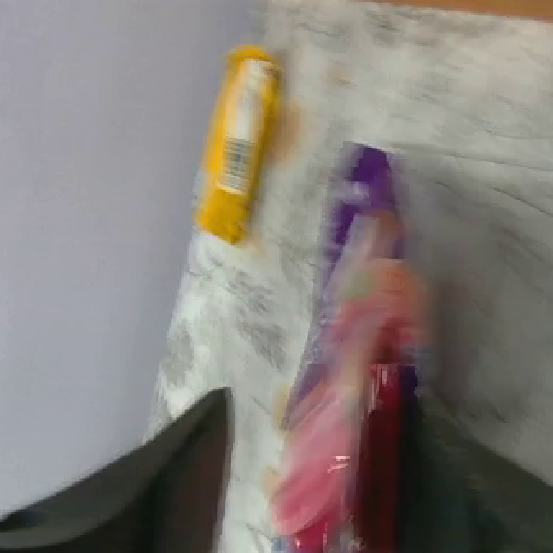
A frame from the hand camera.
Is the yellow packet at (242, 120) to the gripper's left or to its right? Left.
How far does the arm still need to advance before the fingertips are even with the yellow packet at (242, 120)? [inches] About 10.0 in.
